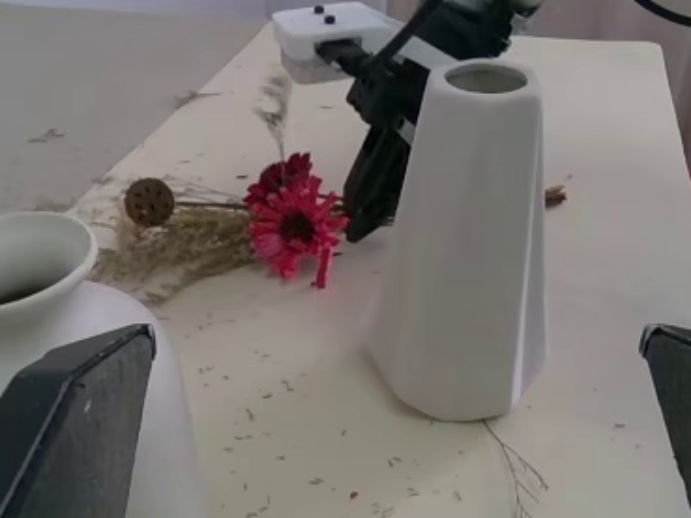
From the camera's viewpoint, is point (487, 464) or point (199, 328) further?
point (199, 328)

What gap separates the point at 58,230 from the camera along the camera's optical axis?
200 mm

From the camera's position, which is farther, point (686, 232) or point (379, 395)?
point (686, 232)

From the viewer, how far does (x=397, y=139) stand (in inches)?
14.81

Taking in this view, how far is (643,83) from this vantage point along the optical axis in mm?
641

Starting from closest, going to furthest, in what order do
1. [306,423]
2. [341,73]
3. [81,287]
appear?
[81,287]
[306,423]
[341,73]

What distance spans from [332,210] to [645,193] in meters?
0.22

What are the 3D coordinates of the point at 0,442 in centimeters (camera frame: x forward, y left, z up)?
(6.7, 3.2, -1.7)

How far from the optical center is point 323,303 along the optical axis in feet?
1.25

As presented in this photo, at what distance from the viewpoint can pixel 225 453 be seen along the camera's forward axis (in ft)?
0.98

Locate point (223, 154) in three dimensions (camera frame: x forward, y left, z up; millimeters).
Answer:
(530, 87, 74)

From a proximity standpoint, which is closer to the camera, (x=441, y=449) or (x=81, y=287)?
(x=81, y=287)

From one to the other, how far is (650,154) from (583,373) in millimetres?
251

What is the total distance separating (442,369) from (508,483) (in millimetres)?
51

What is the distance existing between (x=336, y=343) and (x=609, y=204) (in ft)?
0.71

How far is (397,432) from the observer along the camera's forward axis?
12.14 inches

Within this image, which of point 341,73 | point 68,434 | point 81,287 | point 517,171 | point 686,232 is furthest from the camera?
point 686,232

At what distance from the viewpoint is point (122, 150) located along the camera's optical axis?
53.6cm

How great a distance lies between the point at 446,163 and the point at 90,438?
20.4cm

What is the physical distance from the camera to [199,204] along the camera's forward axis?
462mm

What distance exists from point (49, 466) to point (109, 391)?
1.9 cm

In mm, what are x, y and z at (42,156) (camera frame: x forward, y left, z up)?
(531, 219, 74)

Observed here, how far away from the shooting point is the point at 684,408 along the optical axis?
0.299 ft
